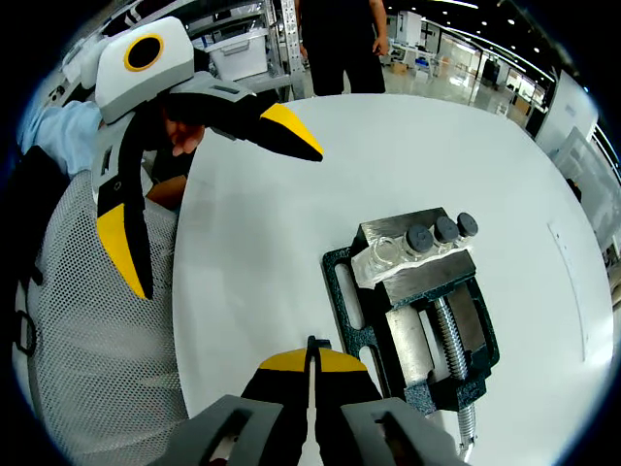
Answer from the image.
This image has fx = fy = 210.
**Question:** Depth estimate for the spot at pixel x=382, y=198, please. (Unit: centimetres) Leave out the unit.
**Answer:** 20.8

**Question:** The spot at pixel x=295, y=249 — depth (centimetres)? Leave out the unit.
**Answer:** 18.6

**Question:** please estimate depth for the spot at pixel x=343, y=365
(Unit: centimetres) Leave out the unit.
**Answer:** 8.7

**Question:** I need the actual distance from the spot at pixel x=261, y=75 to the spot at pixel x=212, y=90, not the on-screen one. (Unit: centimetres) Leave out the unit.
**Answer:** 96.9

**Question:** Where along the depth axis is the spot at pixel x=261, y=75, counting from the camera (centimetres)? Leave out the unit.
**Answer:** 70.5

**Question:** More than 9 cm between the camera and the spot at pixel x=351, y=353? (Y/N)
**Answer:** Y

